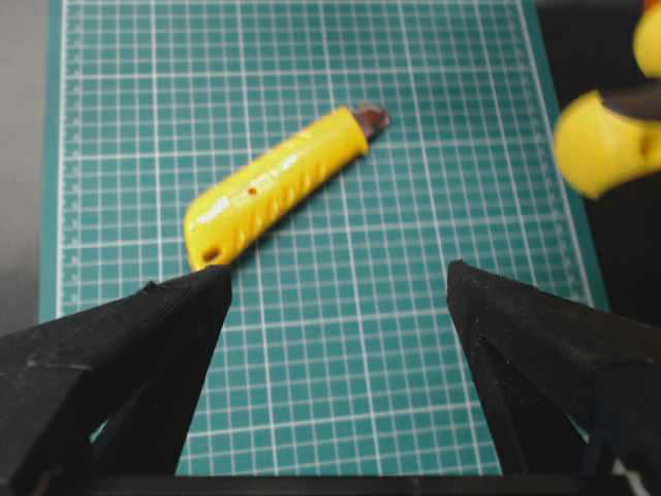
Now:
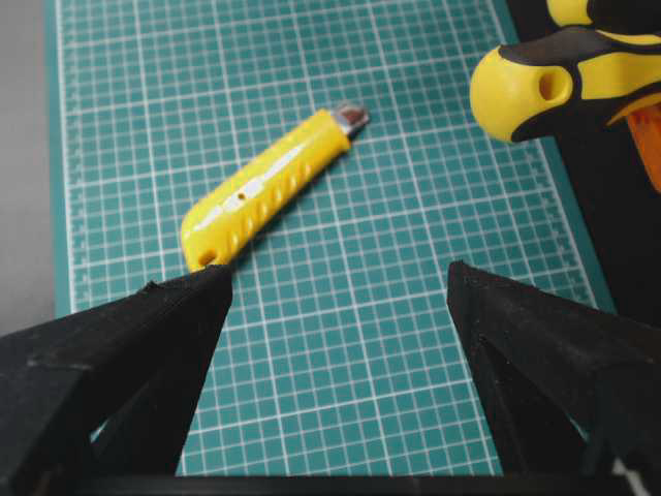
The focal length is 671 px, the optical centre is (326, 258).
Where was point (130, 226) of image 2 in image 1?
[128, 209]
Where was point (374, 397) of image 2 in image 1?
[372, 412]
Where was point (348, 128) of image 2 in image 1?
[368, 130]
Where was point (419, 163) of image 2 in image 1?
[437, 175]
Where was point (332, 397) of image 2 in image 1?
[328, 411]
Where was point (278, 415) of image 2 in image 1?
[270, 425]
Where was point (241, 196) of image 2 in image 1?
[251, 191]
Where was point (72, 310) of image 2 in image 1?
[58, 295]
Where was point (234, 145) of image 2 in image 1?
[247, 133]
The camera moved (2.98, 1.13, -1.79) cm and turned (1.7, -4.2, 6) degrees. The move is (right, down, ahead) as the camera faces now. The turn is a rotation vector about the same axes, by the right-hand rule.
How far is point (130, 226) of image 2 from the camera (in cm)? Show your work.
In image 1: (128, 209)
Lens distortion: small
With the camera's turn undone = (128, 209) rotated by (-1.7, 4.2, -6) degrees = (178, 248)
Shift in x = 178 − 130 = 48 px
Pixels from centre = 178 − 326 = -148 px
Depth = (focal length × move right − pixels from centre × move ahead) / shift = (671 × 2.98 − (-148) × (-1.79)) / 48 = (1999.58 − 264.92) / 48 = 1734.66 / 48 = 36.1 cm
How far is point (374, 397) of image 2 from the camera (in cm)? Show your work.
In image 1: (372, 412)
Lens distortion: small
With the camera's turn undone = (372, 412) rotated by (-1.7, 4.2, -6) degrees = (439, 426)
Shift in x = 439 − 374 = 65 px
Pixels from centre = 439 − 326 = 113 px
Depth = (focal length × move right − pixels from centre × move ahead) / shift = (671 × 2.98 − 113 × (-1.79)) / 65 = (1999.58 − (-202.27)) / 65 = 2201.85 / 65 = 33.9 cm
